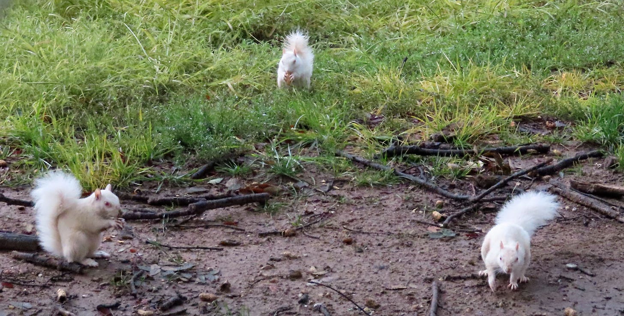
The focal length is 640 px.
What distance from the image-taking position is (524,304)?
2.92 meters

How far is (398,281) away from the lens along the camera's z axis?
3189 millimetres

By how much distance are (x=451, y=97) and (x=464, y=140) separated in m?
0.68

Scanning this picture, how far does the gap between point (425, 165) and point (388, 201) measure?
1.82 feet

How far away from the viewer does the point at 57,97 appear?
5.28 metres

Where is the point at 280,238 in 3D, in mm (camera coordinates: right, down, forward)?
(-177, 457, 3666)

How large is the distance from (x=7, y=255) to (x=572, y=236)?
3.02m

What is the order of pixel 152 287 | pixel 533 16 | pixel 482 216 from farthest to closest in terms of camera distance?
pixel 533 16, pixel 482 216, pixel 152 287

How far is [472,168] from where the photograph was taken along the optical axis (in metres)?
4.45

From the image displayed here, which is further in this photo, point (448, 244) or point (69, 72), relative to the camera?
point (69, 72)

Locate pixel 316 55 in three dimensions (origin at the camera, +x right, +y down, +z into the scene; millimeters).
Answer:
(44, -1103, 6961)

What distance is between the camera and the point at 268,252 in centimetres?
349

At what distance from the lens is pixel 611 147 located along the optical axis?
182 inches

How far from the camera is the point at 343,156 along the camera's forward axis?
182 inches

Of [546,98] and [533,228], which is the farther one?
[546,98]

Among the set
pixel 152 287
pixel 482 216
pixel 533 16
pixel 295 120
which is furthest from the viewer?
pixel 533 16

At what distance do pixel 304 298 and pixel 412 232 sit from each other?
38.0 inches

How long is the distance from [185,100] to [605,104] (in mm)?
3396

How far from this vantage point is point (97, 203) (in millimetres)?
3059

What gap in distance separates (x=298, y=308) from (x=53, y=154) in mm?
2368

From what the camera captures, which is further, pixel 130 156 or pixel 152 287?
pixel 130 156

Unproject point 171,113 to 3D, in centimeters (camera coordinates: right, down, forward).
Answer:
(-109, -34, 502)

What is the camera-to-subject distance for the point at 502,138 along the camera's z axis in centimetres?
491
